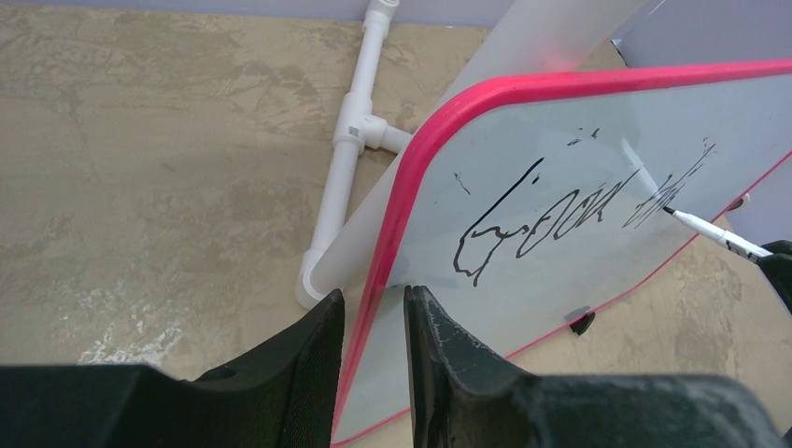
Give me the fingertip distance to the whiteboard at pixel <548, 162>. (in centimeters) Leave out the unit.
7
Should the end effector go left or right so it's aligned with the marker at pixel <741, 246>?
right
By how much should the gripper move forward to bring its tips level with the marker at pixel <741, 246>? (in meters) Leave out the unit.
0.07
